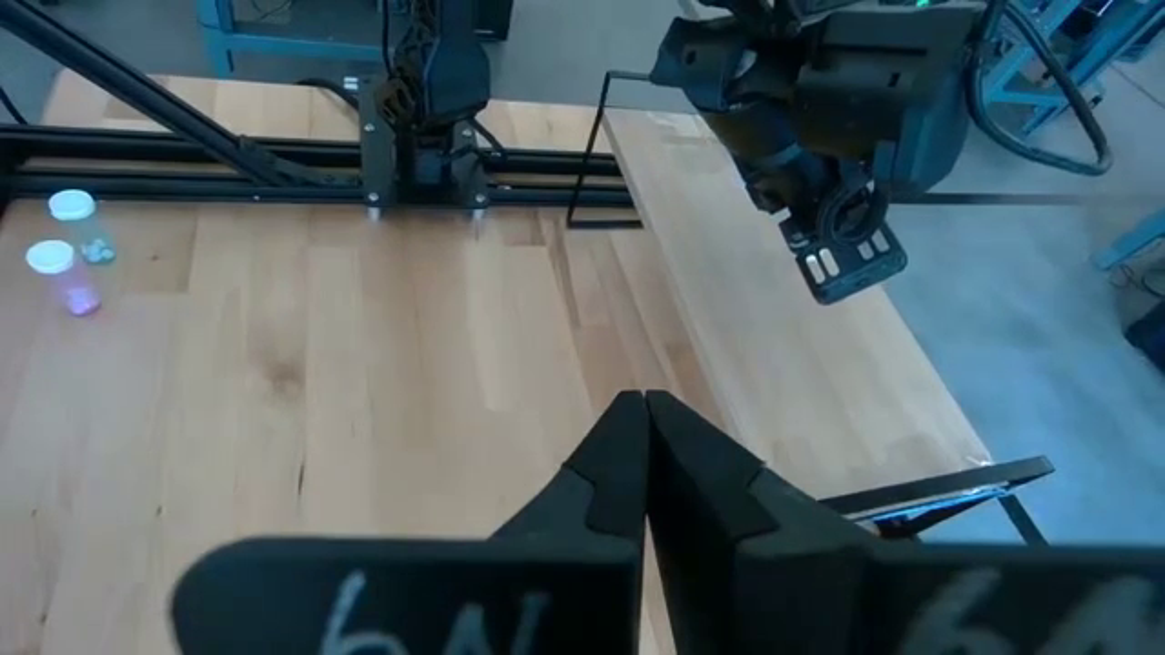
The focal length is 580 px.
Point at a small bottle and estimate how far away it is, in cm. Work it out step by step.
Location: (50, 257)
Opposite edges: (39, 242), (96, 308)
Size in the image = √((96 - 39)² + (308 - 242)²) = 87 px
Physical size ≈ 6.4 cm
Depth = focal length × physical size / size in the image = 580 × 6.4 / 87 = 42.7 cm
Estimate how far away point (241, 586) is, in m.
0.033
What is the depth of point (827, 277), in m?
0.356
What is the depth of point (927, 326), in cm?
211.9
